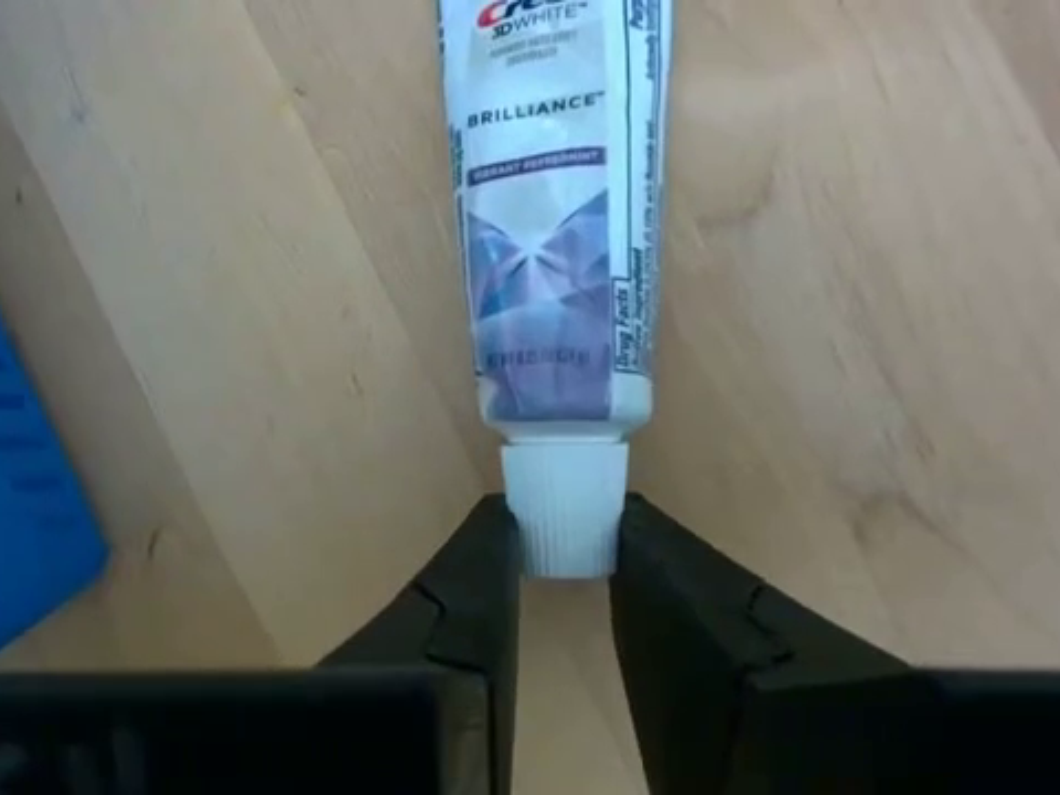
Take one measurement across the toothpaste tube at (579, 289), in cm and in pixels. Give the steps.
Actual span ≈ 2.6 cm
Edges: (467, 289), (656, 289)
Apparent span = 656 − 467 = 189 px
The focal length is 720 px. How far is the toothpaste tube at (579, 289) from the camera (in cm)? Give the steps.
Depth = focal length × actual span / apparent span = 720 × 2.6 / 189 = 9.9 cm
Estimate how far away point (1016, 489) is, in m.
0.10
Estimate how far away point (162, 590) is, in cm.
12.6
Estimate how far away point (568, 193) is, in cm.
9.1
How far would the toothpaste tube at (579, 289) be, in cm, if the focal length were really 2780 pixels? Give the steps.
Depth = focal length × actual span / apparent span = 2780 × 2.6 / 189 = 38.2 cm
